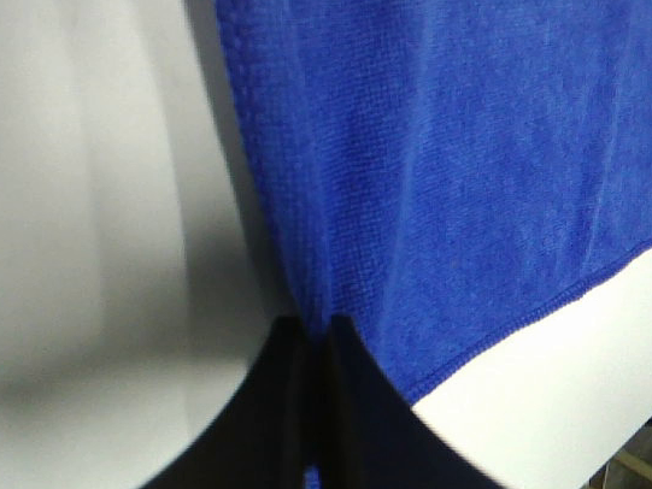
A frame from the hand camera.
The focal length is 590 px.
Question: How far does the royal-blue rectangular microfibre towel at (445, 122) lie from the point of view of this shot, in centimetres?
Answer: 14.2 cm

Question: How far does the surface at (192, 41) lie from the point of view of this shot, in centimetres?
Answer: 9.8 cm

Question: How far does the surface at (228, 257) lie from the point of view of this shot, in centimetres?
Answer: 11.5 cm

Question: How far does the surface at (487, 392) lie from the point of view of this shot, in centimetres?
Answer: 19.2 cm

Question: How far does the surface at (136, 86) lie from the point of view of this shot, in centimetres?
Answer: 9.4 cm

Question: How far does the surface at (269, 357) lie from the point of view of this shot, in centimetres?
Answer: 10.0 cm

